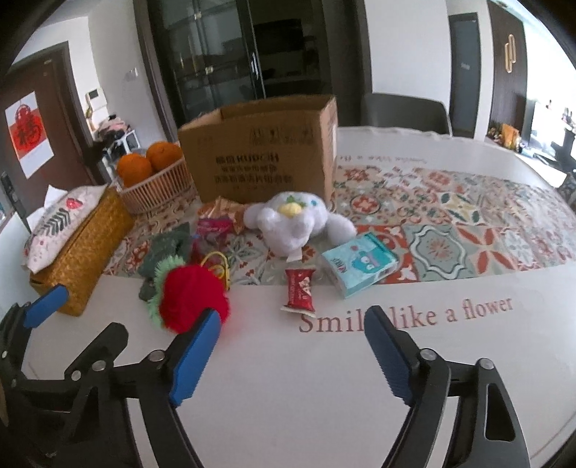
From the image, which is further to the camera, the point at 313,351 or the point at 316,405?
the point at 313,351

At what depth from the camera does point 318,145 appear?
26.2 cm

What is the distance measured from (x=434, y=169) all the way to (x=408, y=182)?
0.114 m

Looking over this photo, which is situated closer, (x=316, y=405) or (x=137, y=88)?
(x=316, y=405)

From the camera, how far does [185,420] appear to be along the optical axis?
0.467 ft

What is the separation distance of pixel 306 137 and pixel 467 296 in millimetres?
273

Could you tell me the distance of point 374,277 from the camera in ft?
0.718

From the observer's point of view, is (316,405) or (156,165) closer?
(316,405)

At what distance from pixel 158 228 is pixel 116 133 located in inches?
64.03

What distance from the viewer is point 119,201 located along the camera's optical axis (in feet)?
1.212

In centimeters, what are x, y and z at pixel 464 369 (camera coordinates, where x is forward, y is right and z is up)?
(5.5, 7.0, -5.2)

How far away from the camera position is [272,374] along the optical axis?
17.6cm

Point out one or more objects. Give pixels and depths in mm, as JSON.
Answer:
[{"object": "white plush animal", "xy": [295, 224], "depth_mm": 234}, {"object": "teal tissue packet", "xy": [359, 262], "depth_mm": 221}, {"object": "red pompom toy", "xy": [193, 297], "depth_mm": 188}, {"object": "open cardboard box", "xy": [263, 162], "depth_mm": 302}, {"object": "small red snack packet", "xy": [299, 290], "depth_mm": 220}]

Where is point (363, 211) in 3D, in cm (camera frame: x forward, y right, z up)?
(32.4, 11.3, 3.5)

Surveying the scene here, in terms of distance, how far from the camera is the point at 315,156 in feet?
0.896

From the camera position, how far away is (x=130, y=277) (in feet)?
0.956

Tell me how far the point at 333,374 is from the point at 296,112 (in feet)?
0.915

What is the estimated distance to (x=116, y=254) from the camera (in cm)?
34.1
